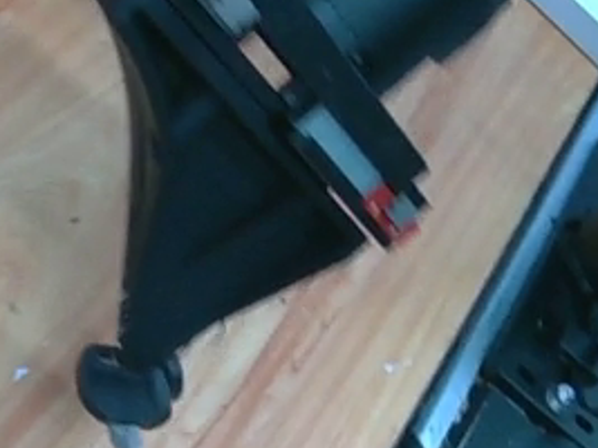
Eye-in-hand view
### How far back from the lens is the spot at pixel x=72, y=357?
35.6 cm

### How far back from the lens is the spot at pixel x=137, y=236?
26.8 cm

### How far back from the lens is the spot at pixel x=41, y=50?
41.8 cm

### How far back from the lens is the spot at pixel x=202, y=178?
25.9 cm

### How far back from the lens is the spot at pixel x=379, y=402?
41.8 cm

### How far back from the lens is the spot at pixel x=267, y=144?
24.5 cm

